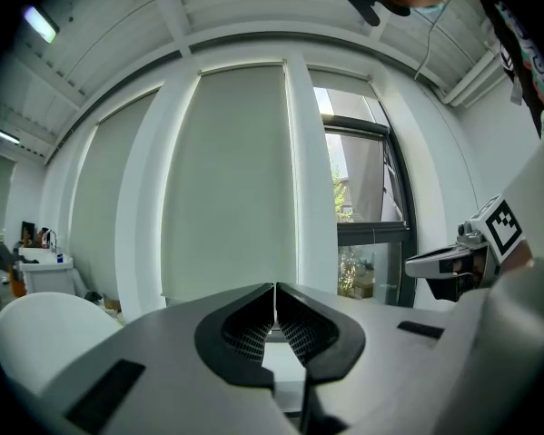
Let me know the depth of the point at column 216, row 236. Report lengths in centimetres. 74 cm
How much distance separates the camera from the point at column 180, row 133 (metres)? 0.87 m
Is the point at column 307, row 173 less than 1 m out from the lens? Yes
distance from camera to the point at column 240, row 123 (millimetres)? 835 mm
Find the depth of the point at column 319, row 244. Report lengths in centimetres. 49 cm
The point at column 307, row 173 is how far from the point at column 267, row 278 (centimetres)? 56 cm
